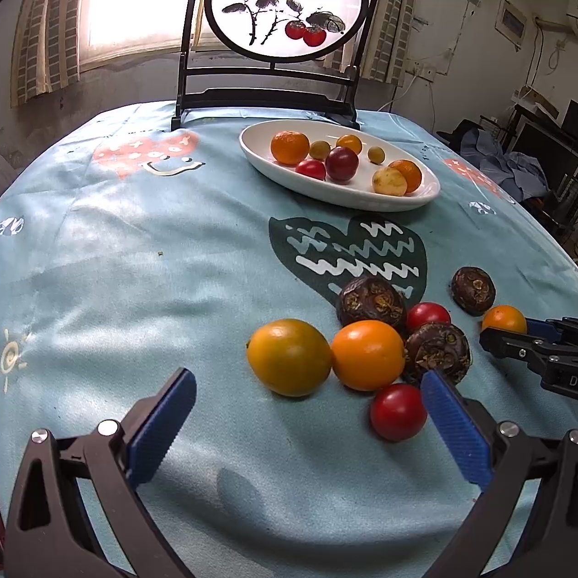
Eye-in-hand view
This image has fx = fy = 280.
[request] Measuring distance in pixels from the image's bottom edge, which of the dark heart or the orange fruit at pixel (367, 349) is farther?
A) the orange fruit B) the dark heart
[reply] B) the dark heart
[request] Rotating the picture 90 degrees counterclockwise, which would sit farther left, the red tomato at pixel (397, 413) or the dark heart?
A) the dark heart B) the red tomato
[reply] A) the dark heart
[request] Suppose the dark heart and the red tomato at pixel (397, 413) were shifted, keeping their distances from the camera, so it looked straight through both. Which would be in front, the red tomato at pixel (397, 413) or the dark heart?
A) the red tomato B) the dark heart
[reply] A) the red tomato
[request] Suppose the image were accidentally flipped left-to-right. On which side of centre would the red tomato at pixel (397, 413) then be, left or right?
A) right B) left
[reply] B) left
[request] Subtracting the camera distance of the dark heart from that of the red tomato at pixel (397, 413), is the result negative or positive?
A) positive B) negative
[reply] B) negative
